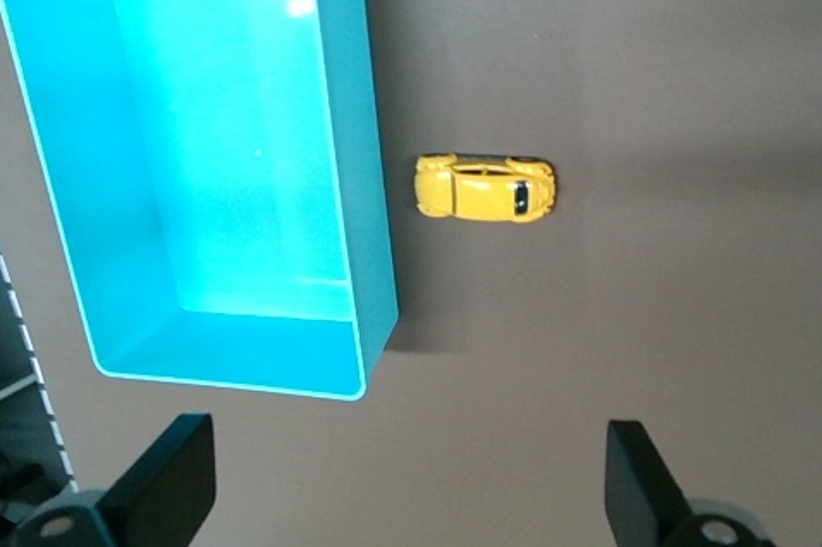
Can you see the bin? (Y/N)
Y
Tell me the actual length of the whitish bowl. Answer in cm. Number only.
no whitish bowl in view
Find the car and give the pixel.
x=485, y=190
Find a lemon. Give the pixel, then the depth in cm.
lemon not found
